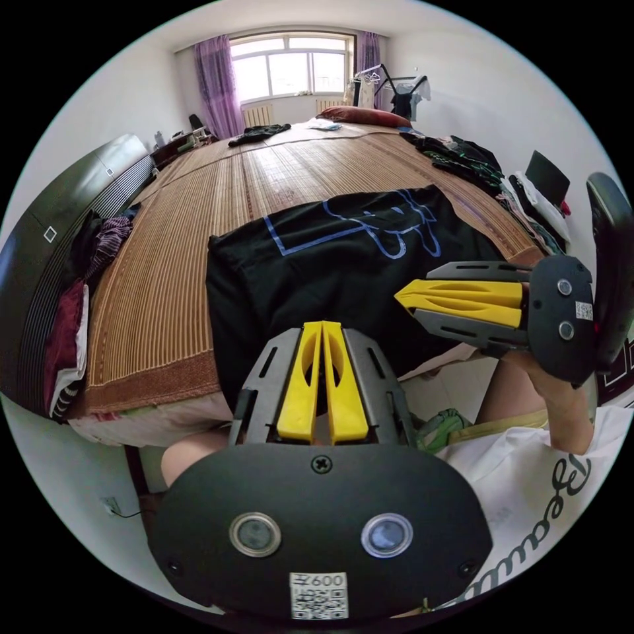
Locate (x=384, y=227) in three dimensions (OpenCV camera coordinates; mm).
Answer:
(145, -223, 385)

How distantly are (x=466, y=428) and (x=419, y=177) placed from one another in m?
0.951

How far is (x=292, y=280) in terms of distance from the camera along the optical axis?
0.323 metres

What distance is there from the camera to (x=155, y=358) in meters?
0.284

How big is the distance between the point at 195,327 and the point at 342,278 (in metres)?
0.296

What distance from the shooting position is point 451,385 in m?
0.868

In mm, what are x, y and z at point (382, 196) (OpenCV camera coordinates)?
(176, -370, 454)

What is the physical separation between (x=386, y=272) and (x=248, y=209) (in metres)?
0.454

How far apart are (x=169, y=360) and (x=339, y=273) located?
1.206 ft

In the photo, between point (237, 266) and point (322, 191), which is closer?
point (237, 266)

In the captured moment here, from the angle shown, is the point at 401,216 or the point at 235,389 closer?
the point at 235,389

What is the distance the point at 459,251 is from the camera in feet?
1.203

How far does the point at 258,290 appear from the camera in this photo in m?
0.308

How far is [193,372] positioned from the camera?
0.897ft

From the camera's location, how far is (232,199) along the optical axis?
52.0cm

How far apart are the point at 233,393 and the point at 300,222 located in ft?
1.269

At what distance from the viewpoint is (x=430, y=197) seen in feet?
1.506

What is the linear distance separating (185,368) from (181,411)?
0.085 m

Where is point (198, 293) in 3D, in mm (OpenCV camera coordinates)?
(-265, -65, 348)

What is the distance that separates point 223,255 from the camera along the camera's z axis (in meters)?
0.363

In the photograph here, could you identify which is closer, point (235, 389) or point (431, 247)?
point (235, 389)
